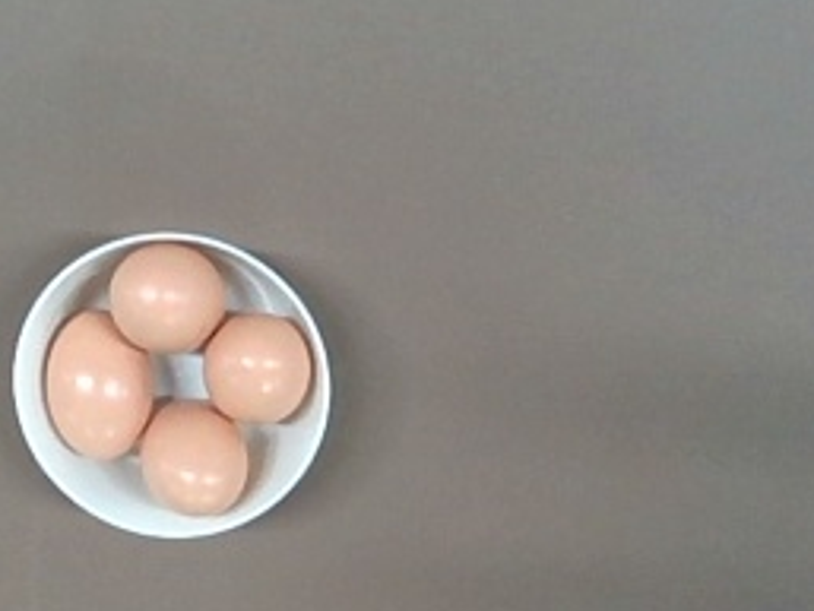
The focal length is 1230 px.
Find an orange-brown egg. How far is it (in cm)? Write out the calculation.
Position in the image: (197, 460)
Edge pixels: (194, 403), (194, 514)
Size in the image = 514 − 403 = 111 px
Actual size ≈ 4.3 cm
Depth = focal length × actual size ÷ size in the image = 1230 × 4.3 ÷ 111 = 47.6 cm
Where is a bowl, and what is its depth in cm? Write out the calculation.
Position in the image: (106, 489)
Edge pixels: (14, 384), (330, 384)
Size in the image = 330 − 14 = 316 px
Actual size ≈ 12.1 cm
Depth = focal length × actual size ÷ size in the image = 1230 × 12.1 ÷ 316 = 47.1 cm
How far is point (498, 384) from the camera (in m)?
0.505
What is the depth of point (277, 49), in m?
0.466
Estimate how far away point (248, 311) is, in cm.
48.0
